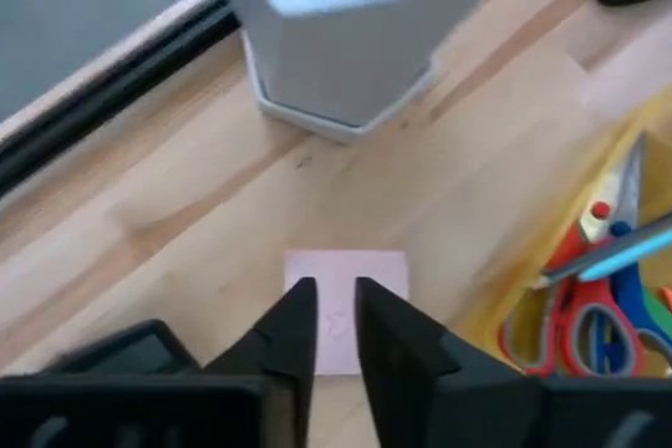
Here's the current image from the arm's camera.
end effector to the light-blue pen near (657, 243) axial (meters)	0.125
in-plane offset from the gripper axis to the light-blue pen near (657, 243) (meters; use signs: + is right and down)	0.200, 0.035
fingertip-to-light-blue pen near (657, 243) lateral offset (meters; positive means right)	0.200
